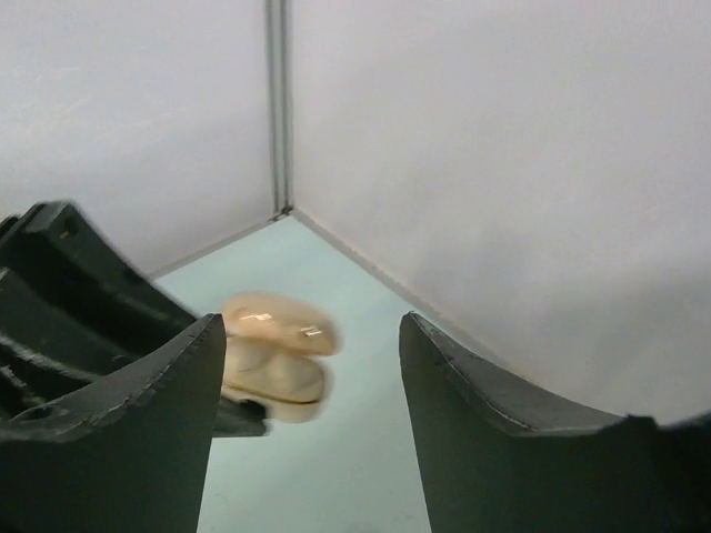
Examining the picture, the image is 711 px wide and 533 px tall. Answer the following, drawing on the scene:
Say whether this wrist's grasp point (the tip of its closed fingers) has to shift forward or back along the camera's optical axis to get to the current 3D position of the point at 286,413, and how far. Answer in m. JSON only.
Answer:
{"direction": "forward", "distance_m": 0.045}

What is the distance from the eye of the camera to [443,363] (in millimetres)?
103

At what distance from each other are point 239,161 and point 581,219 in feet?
1.873

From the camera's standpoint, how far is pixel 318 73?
746mm

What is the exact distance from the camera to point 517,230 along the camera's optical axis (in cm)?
60.7

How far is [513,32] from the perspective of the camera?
0.509 metres

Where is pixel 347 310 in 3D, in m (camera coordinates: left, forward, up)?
(0.015, 0.755, -0.069)

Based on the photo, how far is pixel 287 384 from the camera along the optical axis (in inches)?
7.24

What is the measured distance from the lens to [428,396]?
0.115 m

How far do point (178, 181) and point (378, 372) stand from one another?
1.492 ft

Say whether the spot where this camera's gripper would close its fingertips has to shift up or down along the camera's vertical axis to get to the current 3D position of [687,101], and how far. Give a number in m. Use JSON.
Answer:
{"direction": "up", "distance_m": 0.159}

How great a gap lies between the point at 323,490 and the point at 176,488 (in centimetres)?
49.8

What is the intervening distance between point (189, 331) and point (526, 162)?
517 millimetres

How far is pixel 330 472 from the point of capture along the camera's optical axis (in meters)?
0.559

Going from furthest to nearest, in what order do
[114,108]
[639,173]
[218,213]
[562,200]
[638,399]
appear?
[218,213] → [114,108] → [638,399] → [562,200] → [639,173]

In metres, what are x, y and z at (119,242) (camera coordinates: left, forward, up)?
(0.396, 0.767, 0.040)

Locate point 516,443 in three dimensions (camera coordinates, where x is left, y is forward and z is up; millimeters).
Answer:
(-22, 66, -24)

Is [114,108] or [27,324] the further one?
[114,108]

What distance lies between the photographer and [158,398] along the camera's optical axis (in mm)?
81

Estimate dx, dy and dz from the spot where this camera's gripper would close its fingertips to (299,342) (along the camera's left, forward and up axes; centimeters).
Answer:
(0.9, 4.1, -1.3)

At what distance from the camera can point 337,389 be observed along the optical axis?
2.116 feet

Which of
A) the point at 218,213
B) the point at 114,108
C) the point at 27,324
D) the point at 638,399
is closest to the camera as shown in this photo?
the point at 27,324

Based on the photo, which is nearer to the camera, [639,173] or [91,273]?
[91,273]

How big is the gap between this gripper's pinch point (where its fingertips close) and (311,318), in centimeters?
4.2

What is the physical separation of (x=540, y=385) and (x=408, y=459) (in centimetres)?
22.8

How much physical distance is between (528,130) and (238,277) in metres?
0.490
